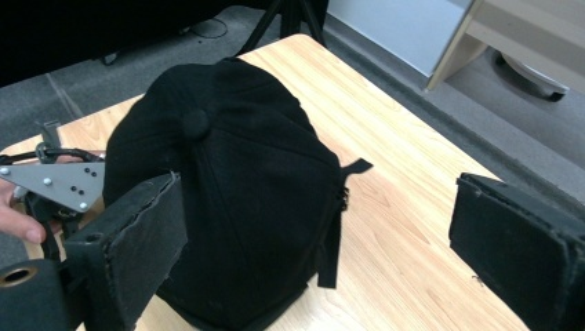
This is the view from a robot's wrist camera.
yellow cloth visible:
0
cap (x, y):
[228, 186]
